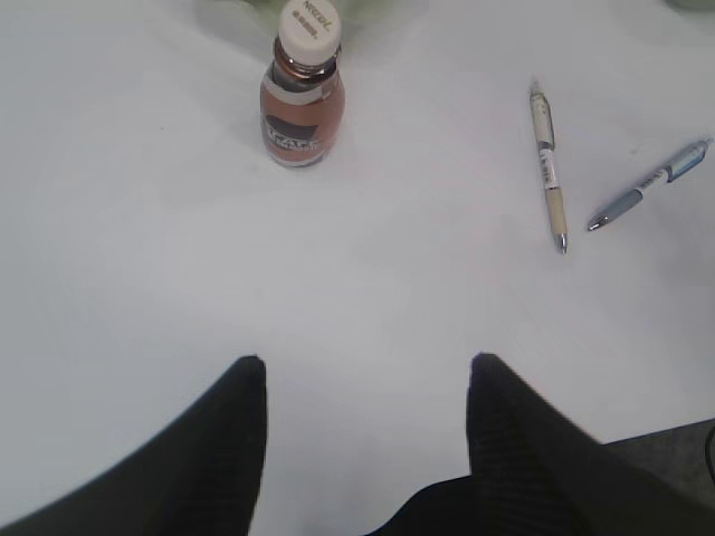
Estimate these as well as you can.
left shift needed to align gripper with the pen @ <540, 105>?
No
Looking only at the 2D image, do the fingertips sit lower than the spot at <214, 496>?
No.
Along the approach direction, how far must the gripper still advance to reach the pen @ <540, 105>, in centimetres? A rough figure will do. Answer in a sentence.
Ignoring sideways offset, the pen @ <540, 105> is ahead of the fingertips along the tool axis by 39 centimetres.
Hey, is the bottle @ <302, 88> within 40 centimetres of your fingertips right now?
Yes
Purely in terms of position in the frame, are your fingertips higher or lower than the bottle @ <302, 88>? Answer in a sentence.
In the frame, the fingertips appear lower than the bottle @ <302, 88>.
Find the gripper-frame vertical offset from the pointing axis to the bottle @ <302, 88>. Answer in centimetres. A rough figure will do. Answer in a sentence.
For the arm to point straight at the bottle @ <302, 88>, its up/down shift in the tool frame is 5 centimetres up.
